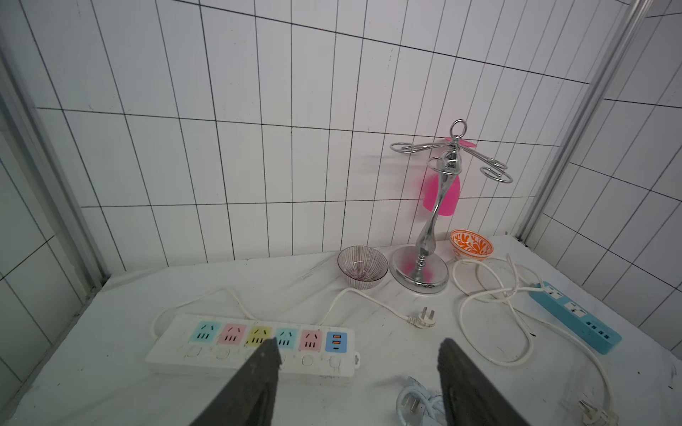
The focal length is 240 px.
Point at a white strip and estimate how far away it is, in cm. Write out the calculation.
Pixel: (176, 350)
Edge pixels: (156, 342), (357, 351)
Size in the image = sqrt((357 - 156)^2 + (351 - 342)^2) = 201 px
Real size: about 29.6 cm
Distance = focal length * real size / size in the image = 240 * 29.6 / 201 = 35.3 cm
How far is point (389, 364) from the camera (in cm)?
40.3
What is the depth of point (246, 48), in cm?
39.7
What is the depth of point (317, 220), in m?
0.590
